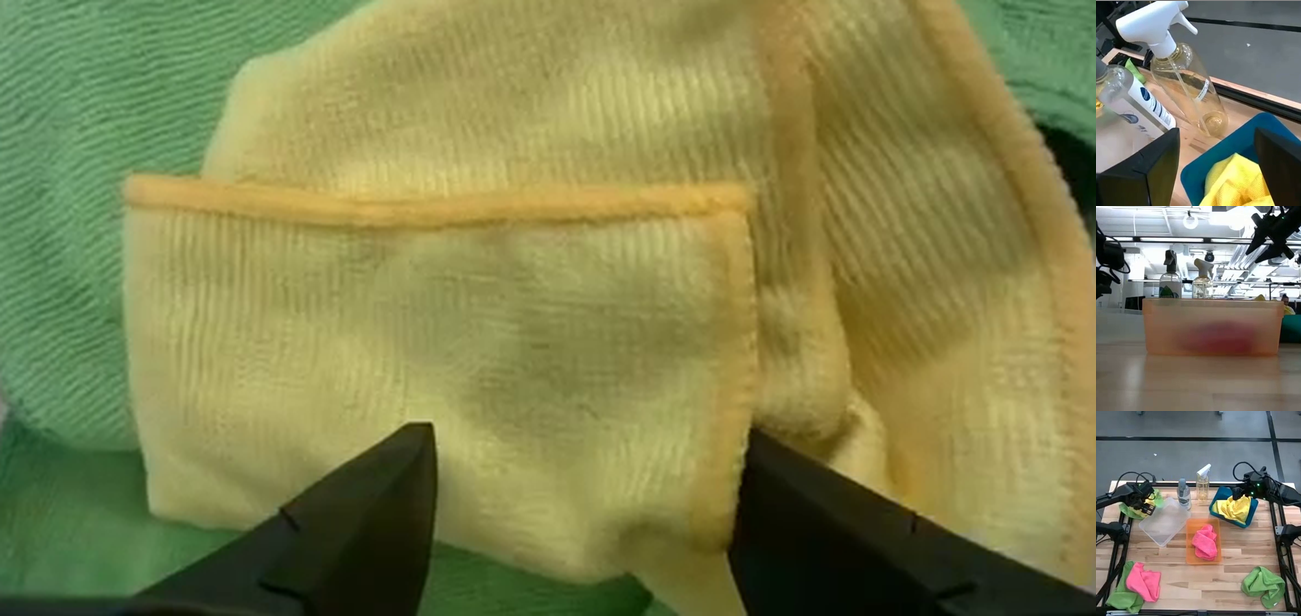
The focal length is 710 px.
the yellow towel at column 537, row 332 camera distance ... 10 centimeters
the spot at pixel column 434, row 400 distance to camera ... 11 centimeters
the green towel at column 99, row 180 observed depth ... 15 centimeters
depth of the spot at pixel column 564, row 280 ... 10 centimeters
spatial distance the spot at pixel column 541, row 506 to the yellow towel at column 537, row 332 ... 3 centimeters
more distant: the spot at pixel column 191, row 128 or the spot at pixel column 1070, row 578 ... the spot at pixel column 191, row 128
